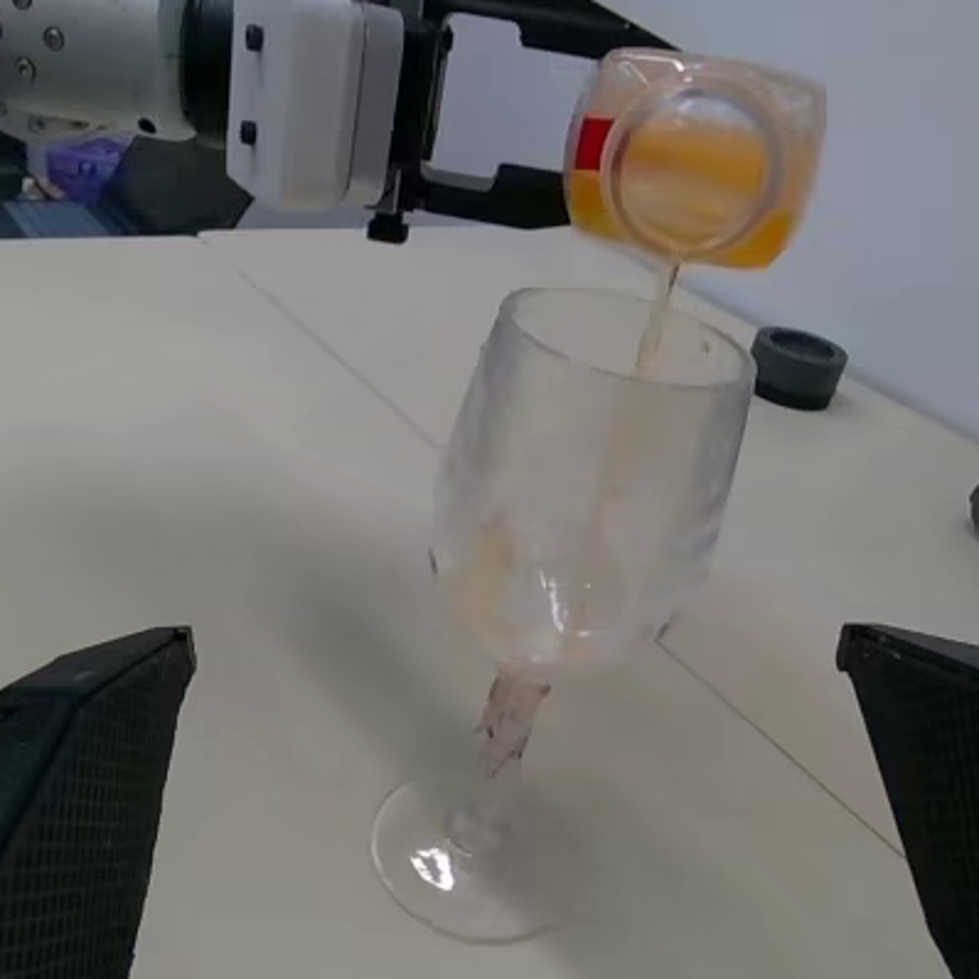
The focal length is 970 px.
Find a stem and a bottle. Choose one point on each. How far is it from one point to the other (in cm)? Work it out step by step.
Stem: pixel (478, 827), depth ≈ 31.4 cm
Bottle: pixel (692, 151), depth ≈ 20.8 cm
Gap across the image ≈ 18.0 cm
Depth gap = 31.4 − 20.8 = 10.6 cm
Distance = √(gap across the image² + depth gap²) = √(18.0² + 10.6²) = 20.9 cm
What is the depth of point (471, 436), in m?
0.23
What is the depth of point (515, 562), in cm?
23.0
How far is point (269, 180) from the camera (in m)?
0.24
